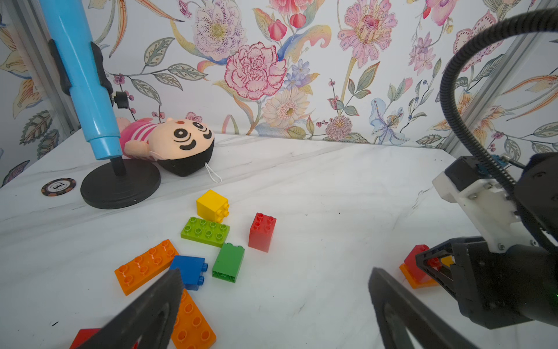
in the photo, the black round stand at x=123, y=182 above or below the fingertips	above
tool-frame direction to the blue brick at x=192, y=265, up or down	down
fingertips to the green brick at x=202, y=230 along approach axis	15.8 centimetres
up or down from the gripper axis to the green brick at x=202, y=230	down
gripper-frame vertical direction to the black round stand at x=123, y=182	down
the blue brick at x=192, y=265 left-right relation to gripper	left
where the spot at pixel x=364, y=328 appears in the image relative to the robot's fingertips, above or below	below
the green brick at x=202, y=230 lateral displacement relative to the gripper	11.0 centimetres left
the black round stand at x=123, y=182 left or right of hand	left
